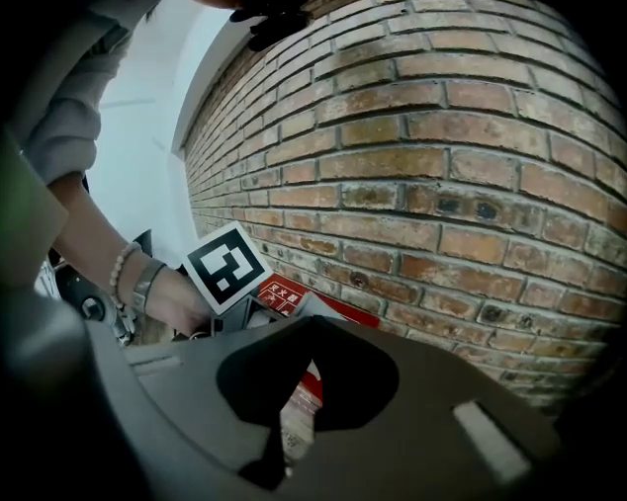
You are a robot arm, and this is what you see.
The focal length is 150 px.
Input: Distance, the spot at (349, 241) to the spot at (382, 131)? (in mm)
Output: 218 millimetres
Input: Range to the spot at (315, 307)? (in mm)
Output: 219 millimetres
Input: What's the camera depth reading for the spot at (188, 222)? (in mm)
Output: 1384 millimetres
